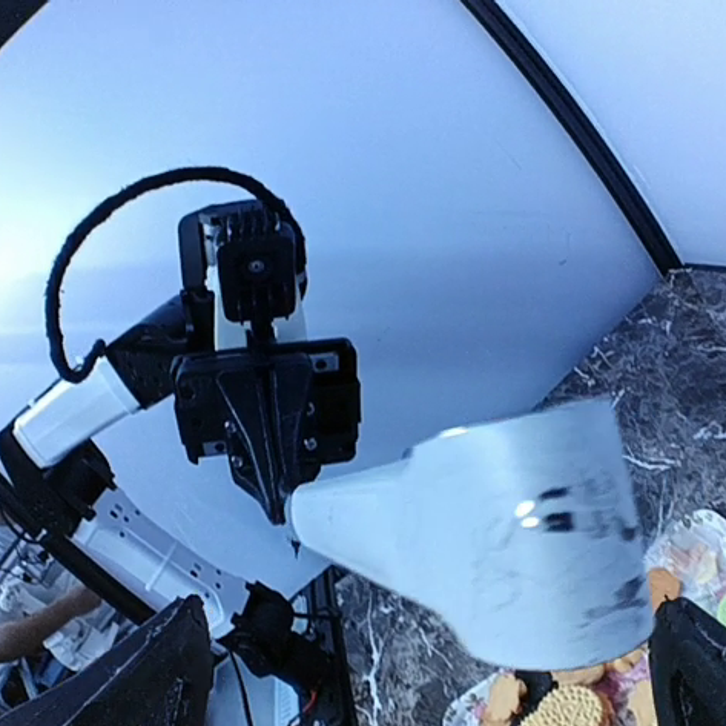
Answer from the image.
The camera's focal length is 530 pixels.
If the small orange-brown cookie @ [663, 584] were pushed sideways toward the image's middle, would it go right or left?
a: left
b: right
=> a
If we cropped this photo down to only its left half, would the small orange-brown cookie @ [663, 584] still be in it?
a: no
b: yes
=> a
